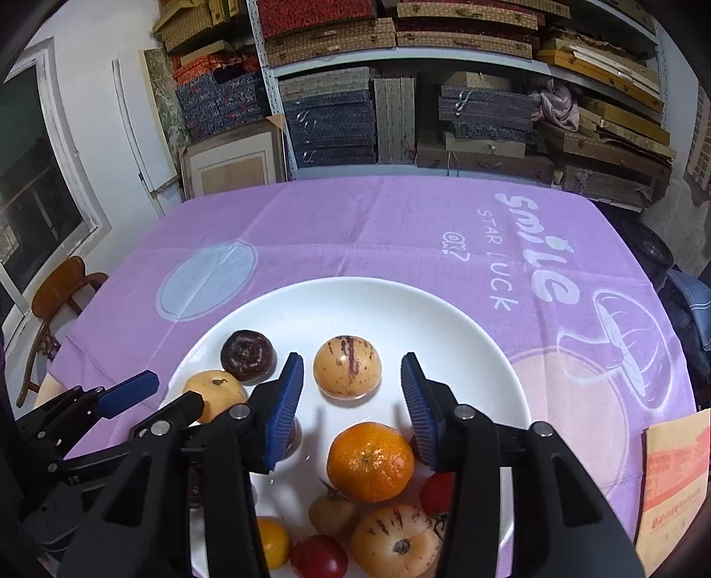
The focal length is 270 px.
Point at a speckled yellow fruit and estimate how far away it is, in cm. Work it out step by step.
Position in the image: (346, 364)
Edge pixels: (313, 367), (381, 367)
Size in the image = 381 - 313 = 68 px
Physical size ≈ 4.3 cm
Distance from the camera = focal length × physical size / size in the image = 270 × 4.3 / 68 = 17.1 cm
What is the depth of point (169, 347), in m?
0.250
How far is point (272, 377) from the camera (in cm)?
20.4
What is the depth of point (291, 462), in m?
0.156
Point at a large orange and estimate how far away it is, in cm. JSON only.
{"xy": [371, 460], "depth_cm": 11.7}
